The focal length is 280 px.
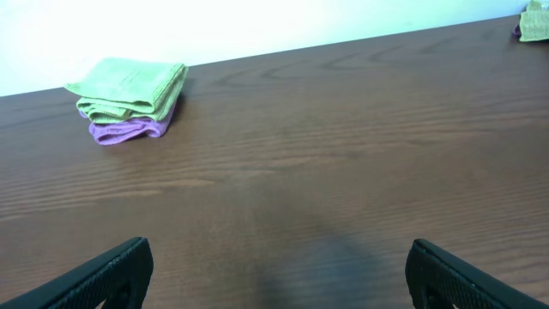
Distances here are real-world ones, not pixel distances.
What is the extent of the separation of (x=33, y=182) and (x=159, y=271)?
0.250 m

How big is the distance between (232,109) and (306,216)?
234 millimetres

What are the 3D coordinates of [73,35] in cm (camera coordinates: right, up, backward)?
(-39.6, 23.2, -53.6)

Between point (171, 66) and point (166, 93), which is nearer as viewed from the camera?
point (166, 93)

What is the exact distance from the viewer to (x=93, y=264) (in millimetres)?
71

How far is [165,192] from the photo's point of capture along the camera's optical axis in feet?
1.058

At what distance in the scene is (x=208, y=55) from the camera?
595mm

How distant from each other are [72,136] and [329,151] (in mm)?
398

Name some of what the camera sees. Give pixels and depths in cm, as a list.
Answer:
- cloth (129,84): 39.6 cm

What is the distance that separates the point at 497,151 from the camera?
0.315m

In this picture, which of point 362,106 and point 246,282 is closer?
point 246,282

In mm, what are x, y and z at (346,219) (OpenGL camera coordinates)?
(68, -62, -270)

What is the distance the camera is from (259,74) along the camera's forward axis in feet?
1.729

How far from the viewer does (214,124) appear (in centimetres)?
41.5

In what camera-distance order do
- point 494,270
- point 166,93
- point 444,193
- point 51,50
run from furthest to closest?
point 51,50 → point 166,93 → point 444,193 → point 494,270

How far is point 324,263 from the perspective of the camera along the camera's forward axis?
0.240 meters

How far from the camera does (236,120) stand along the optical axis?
417 mm

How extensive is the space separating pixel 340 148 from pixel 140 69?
334mm
